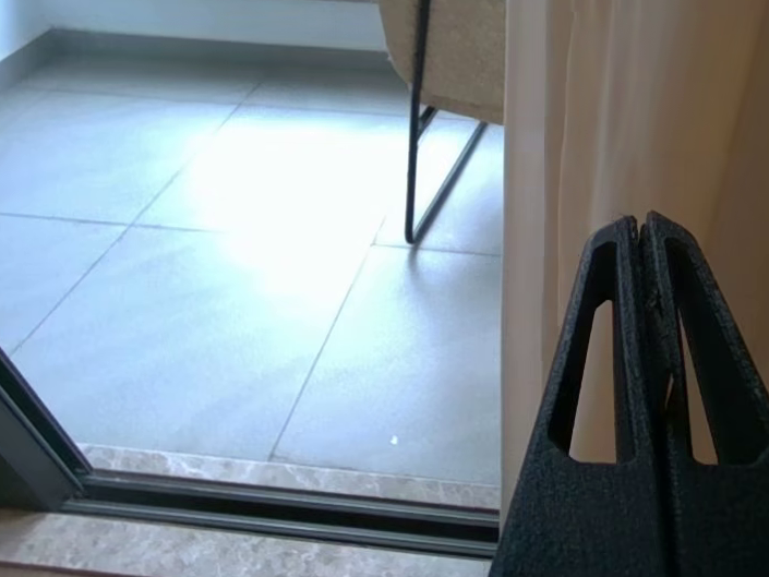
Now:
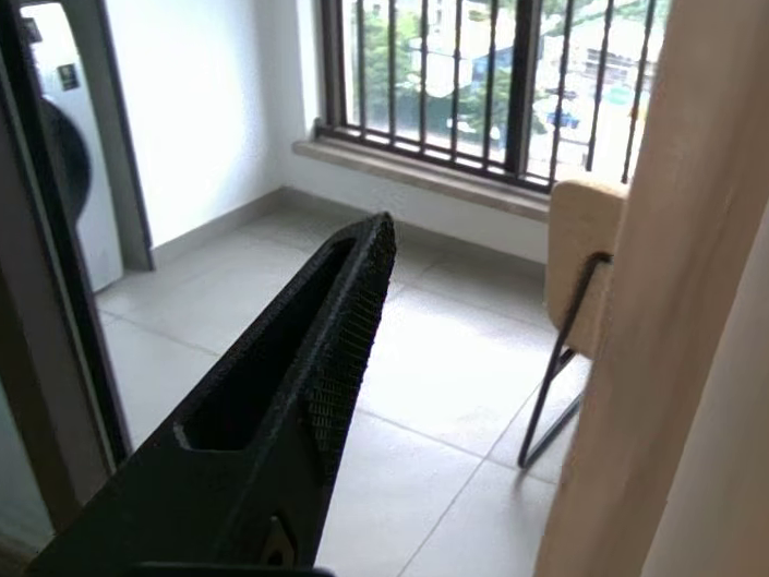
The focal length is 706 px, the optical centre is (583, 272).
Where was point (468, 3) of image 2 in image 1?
out of view
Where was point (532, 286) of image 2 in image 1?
[380, 77]
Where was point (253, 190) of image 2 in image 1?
[14, 36]
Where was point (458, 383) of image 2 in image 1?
[324, 185]
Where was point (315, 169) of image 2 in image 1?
out of view
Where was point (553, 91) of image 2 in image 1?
out of view
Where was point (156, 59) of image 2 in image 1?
out of view
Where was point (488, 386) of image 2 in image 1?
[356, 181]
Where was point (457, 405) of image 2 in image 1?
[329, 205]
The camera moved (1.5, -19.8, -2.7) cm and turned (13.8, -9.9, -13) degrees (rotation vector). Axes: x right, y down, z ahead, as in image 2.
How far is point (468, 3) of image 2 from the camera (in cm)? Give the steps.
Match in image 1: out of view, so can't triangulate
Depth ≈ 230.6 cm
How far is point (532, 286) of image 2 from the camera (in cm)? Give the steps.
Match in image 1: (380, 77)
Lens distortion: small
With the camera's turn undone = (380, 77) rotated by (-13.8, 9.9, 13) degrees = (539, 230)
Disparity in y = 230 − 286 = -56 px
Pixels from centre = 230 − 272 = -42 px
Depth = (focal length × move down − pixels from centre × move ahead) / disparity = (706 × (-19.8) − (-42) × (-2.7)) / (-56) = (-13978.8 − 113.4) / (-56) = -14092.2 / (-56) = 251.6 cm
